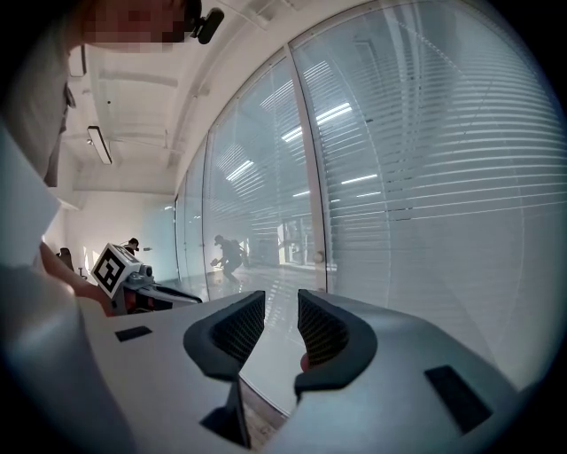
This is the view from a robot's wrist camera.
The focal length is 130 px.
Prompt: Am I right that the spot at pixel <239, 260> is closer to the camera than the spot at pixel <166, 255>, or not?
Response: yep

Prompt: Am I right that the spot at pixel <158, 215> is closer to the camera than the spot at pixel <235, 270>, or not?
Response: nope

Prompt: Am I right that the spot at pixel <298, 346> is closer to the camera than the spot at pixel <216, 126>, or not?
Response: yep

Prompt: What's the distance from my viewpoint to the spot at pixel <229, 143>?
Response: 32.2 inches

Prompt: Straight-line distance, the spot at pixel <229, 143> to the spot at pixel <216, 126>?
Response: 21.2 inches

